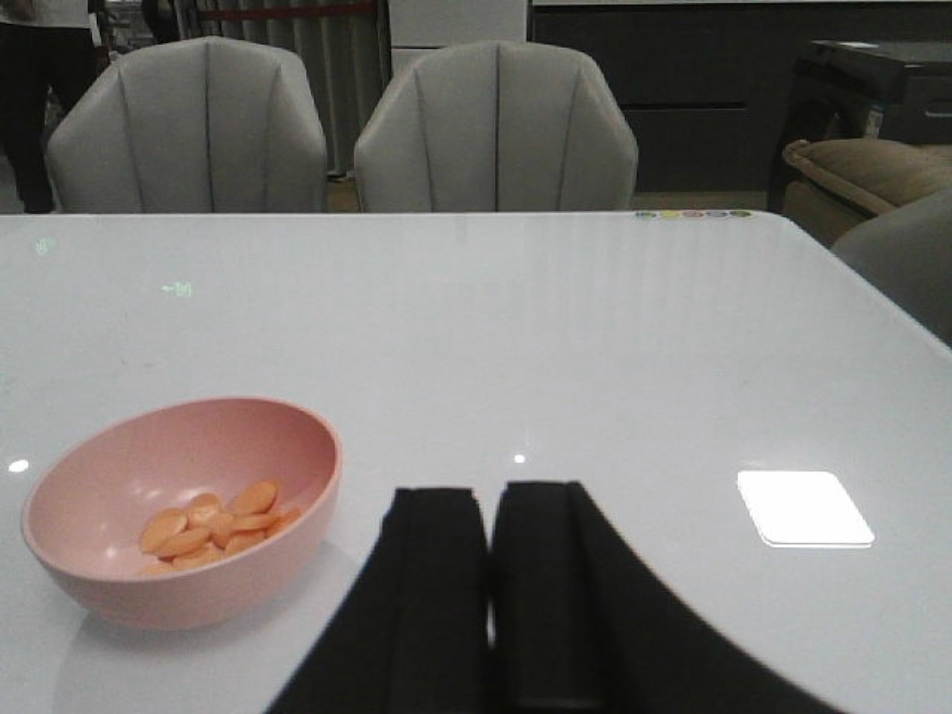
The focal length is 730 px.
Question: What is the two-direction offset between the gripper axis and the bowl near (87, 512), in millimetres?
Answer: Go 176 mm to the left and 117 mm down.

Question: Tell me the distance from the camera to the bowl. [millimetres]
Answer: 329 mm.

